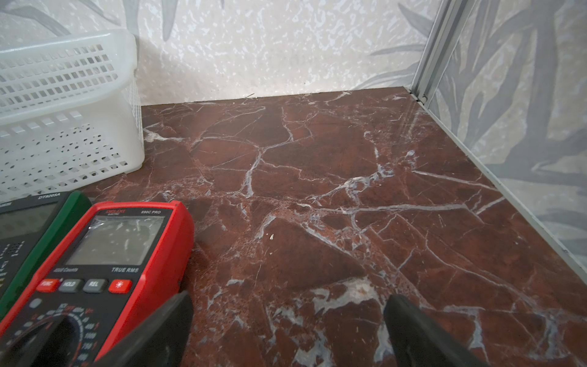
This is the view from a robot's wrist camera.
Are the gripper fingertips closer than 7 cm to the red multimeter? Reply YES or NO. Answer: NO
